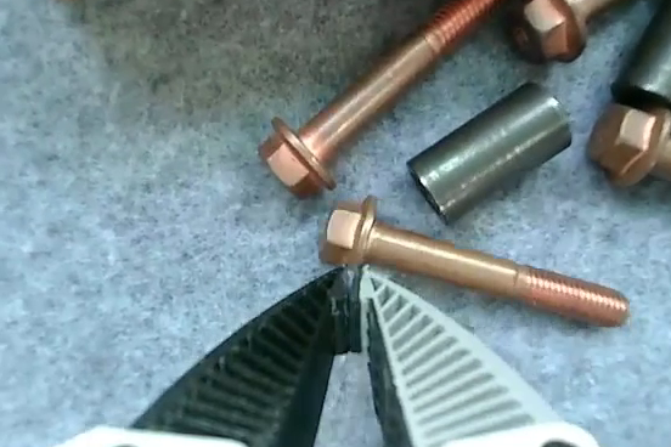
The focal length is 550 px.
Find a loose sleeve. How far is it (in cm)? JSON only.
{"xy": [492, 150], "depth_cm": 11.6}
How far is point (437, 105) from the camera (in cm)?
13.1
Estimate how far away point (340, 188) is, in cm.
13.1
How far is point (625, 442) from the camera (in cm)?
13.4
